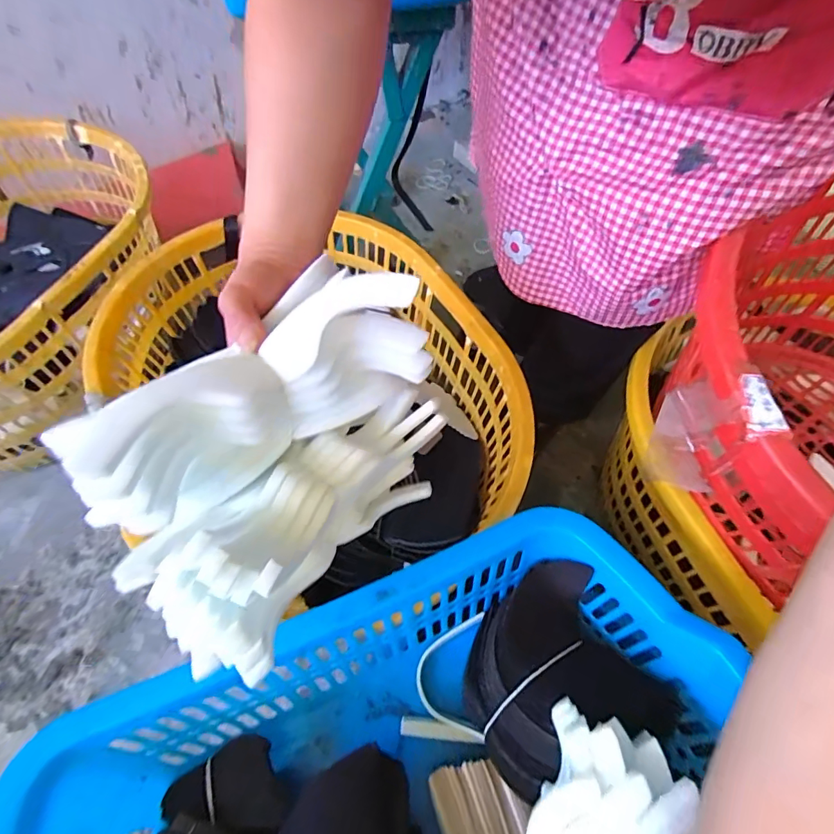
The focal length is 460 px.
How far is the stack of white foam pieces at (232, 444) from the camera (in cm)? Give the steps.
Endpoints: (117, 589), (437, 386)
Physical span: about 25.5 cm
Span in pixels = sqrt((437 - 117)^2 + (589 - 386)^2) = 379 px
Distance = focal length * physical span / span in pixels = 460 * 25.5 / 379 = 30.9 cm
